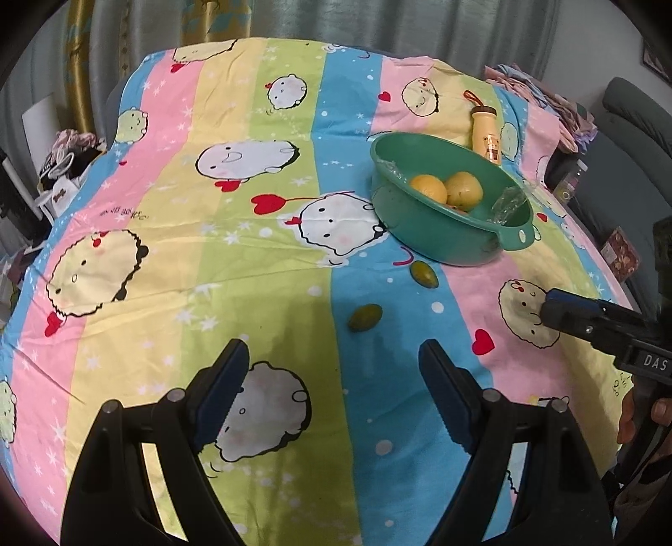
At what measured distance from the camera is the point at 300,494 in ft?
0.37

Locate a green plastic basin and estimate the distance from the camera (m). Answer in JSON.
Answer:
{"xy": [441, 243], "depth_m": 0.230}

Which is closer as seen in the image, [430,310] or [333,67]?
[430,310]

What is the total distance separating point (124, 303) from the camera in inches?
6.95

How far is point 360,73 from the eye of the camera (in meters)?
0.40

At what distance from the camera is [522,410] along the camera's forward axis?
0.198ft

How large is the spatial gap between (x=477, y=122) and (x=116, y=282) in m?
0.69

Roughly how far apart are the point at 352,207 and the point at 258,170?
0.501 ft

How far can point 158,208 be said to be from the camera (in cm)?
26.2

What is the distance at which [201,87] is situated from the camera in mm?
348

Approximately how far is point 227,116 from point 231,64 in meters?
0.12

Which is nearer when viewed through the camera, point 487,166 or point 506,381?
point 506,381

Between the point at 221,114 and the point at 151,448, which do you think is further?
the point at 221,114

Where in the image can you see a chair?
(630, 138)

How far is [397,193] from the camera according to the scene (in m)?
0.23

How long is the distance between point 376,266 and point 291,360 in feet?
0.40

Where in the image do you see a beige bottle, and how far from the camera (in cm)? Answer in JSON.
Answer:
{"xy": [484, 136], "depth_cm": 43.5}

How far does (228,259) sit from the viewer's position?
0.746 feet

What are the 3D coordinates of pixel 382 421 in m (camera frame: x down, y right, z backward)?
(0.100, 0.031, -0.153)

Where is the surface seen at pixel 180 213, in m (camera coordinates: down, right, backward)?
(-0.073, -0.187, -0.260)
